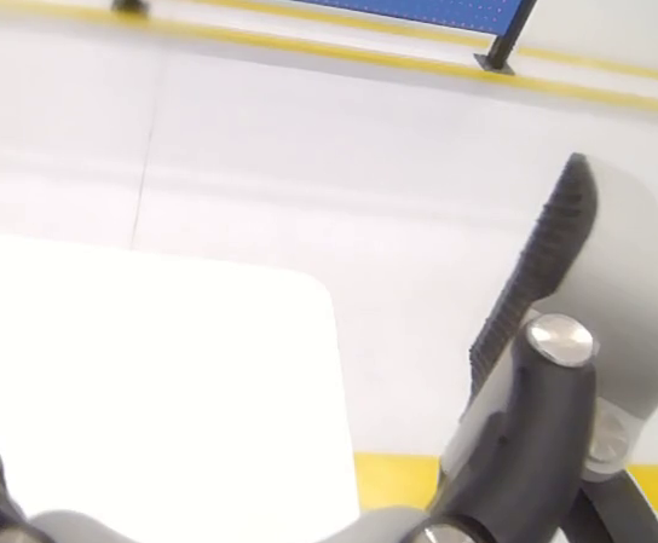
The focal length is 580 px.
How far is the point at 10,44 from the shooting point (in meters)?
1.586

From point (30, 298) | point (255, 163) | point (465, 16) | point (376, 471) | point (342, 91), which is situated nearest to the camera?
point (30, 298)

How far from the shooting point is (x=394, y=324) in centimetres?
138.1

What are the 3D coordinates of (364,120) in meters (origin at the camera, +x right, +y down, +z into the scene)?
(0.117, -0.478, 1.813)

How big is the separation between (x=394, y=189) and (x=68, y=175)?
88.0 centimetres

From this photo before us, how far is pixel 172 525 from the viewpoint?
360mm

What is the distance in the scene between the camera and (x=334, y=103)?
5.996 ft

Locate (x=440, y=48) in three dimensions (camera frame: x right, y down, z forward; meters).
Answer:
(0.442, -0.864, 2.215)

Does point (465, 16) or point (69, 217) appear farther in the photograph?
point (465, 16)

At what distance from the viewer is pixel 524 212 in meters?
1.737

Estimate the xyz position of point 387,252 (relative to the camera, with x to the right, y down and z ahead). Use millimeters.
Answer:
(148, -55, 1503)

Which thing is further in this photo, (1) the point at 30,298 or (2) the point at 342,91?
(2) the point at 342,91

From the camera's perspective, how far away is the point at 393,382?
4.245 feet

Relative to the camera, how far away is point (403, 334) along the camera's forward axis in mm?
1372

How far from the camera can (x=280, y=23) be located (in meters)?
2.020

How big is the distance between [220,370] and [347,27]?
196.9 centimetres

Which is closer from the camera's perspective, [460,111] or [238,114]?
[238,114]

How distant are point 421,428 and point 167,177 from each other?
0.834 m

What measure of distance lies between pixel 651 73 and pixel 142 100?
213.7cm

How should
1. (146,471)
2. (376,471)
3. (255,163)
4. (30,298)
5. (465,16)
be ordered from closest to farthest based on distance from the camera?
(146,471), (30,298), (376,471), (255,163), (465,16)

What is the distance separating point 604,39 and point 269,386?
2.442m

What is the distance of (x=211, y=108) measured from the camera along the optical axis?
1.655 meters

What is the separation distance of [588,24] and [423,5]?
0.682m
